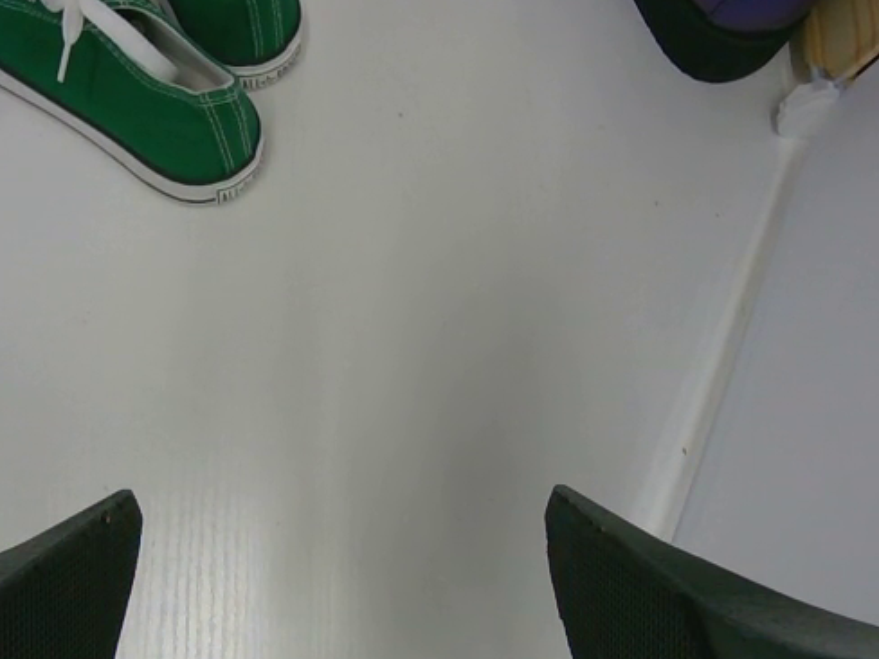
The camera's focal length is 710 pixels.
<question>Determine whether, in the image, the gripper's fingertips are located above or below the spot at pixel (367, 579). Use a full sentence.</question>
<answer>The gripper's fingertips appear above the spot at pixel (367, 579) in the image.</answer>
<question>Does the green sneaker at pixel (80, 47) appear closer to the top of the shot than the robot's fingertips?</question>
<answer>Yes.</answer>
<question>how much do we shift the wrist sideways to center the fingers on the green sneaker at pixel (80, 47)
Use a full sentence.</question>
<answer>The arm's lateral step to align the jaws with the green sneaker at pixel (80, 47) is 0.122 metres to the left.</answer>
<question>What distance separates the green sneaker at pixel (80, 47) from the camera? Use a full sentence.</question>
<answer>The green sneaker at pixel (80, 47) sits 0.326 metres from the camera.</answer>
